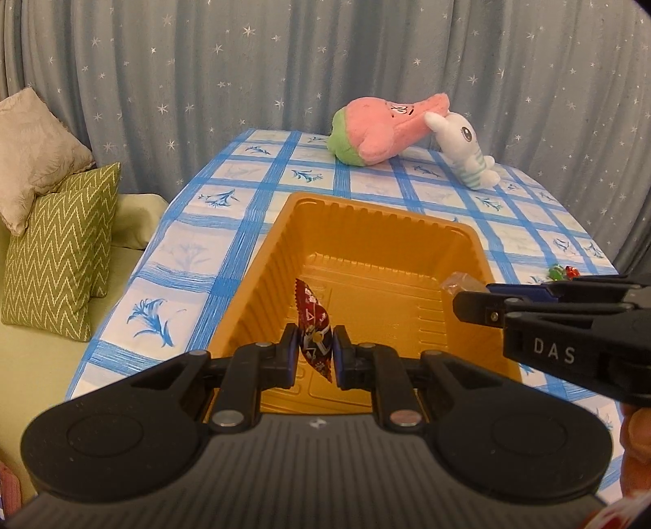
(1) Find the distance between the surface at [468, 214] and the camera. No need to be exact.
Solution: Approx. 0.46 m.
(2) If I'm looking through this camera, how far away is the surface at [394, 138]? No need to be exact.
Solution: Approx. 0.51 m.
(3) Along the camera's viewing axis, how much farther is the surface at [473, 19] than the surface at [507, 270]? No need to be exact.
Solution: Approx. 0.16 m.
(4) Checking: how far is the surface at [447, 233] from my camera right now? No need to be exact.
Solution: Approx. 0.32 m.
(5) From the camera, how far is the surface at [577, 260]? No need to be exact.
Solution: Approx. 0.39 m.
